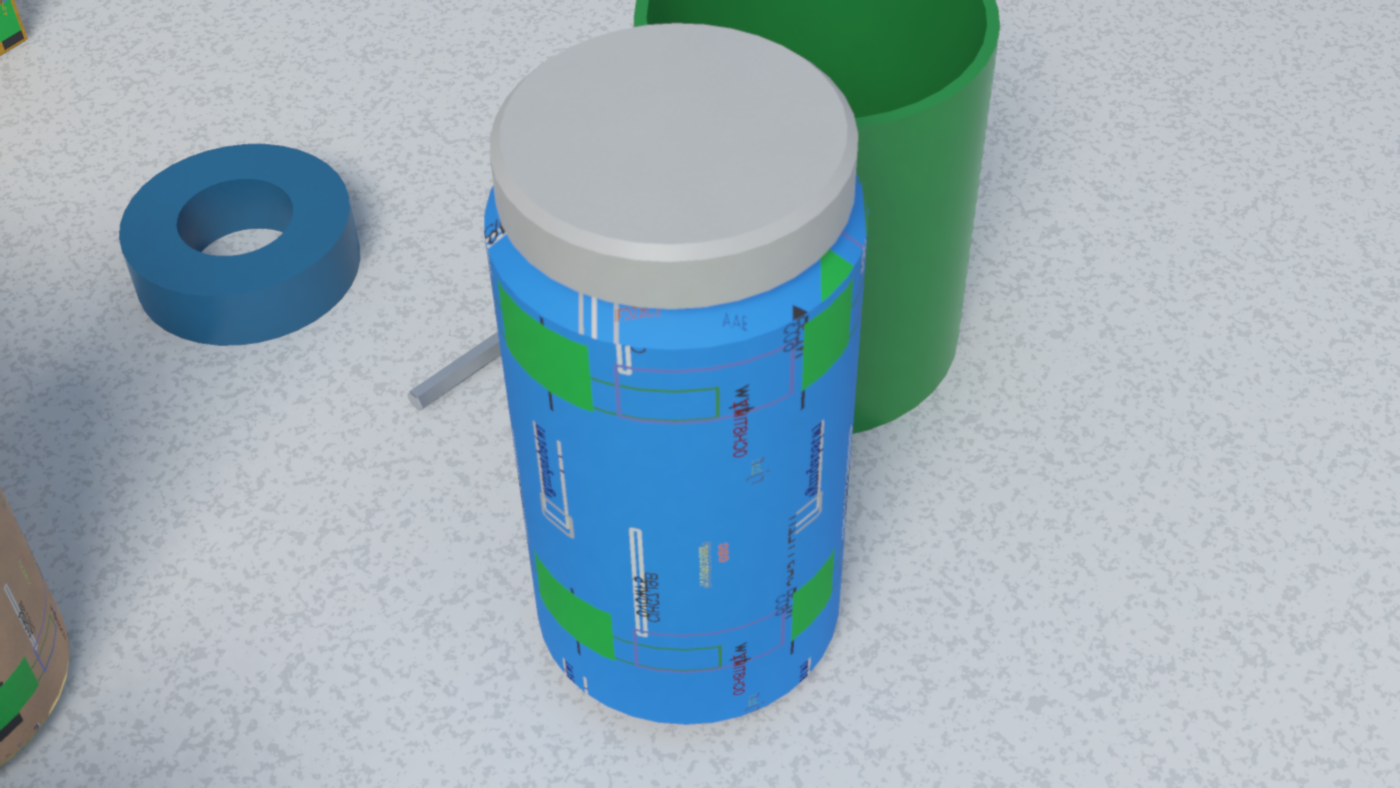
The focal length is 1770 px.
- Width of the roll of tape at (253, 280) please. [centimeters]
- approximately 6.1 cm
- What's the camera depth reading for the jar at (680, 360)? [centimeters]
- approximately 30.6 cm
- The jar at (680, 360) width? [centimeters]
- approximately 6.8 cm
